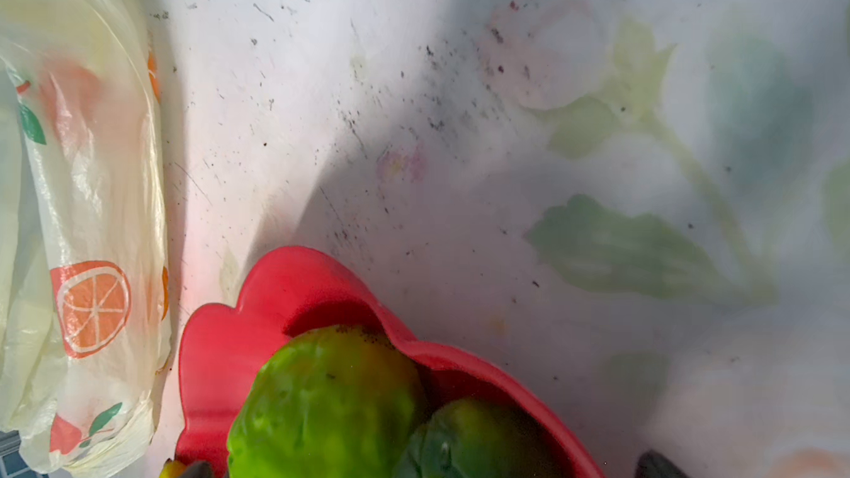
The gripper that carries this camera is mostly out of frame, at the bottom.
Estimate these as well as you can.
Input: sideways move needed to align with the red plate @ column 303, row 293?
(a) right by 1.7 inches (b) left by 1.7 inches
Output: (b) left by 1.7 inches
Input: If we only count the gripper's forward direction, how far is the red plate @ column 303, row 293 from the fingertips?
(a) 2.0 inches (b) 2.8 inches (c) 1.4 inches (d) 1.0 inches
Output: (b) 2.8 inches
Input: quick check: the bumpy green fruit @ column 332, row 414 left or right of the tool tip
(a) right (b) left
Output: (b) left
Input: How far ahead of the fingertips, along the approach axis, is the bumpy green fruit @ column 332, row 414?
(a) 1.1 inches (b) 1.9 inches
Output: (a) 1.1 inches
